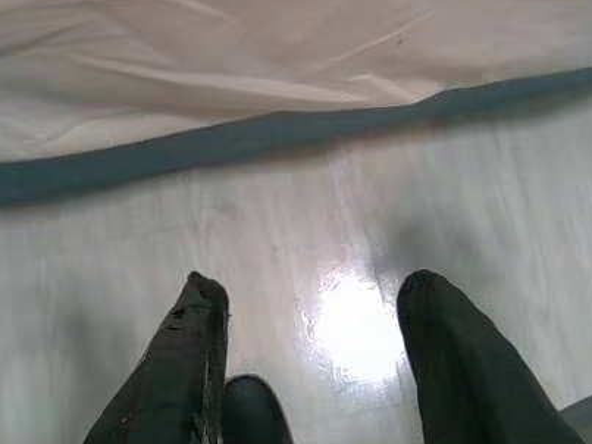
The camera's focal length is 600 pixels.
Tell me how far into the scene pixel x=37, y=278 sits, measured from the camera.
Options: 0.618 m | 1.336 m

0.618 m

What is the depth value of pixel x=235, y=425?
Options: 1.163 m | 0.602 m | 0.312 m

0.602 m

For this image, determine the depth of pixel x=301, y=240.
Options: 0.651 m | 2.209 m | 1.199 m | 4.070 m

0.651 m

